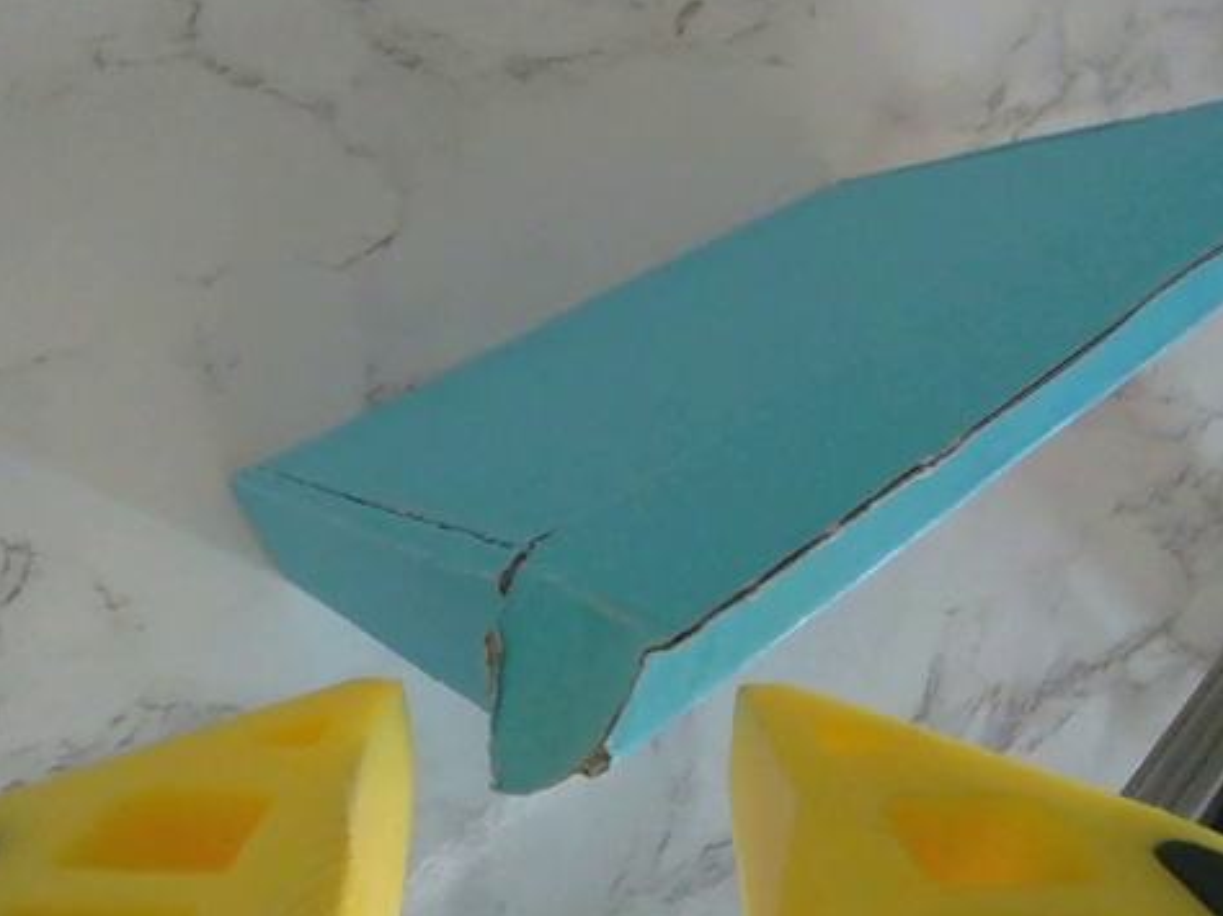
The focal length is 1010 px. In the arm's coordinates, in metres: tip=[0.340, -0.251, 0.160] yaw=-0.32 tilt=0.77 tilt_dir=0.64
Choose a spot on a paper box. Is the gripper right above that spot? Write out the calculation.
Paper box: at (586, 522)
Where the gripper would land: (556, 728)
Offset right in the image ≈ 0.013 m
Offset up in the image ≈ 0.020 m
Image right, in the arm's axes = (cos(yaw), sin(yaw)) = (cos(-0.32), sin(-0.32)) = (0.949, -0.315)
Image up, in the arm's axes = (-sin(yaw), cos(yaw)) = (0.315, 0.949)
Move = offset right × image right + offset up × image up = 0.013 × (0.949, -0.315) + 0.020 × (0.315, 0.949) = (0.019, 0.015) m
New position = tip + move = (0.340, -0.251) + (0.019, 0.015) = (0.359, -0.236) m
Length of the move = √(0.019² + 0.015²) = 0.024 m
Lined up (within 0.02 m)? 0.024 ≥ 0.02, so no
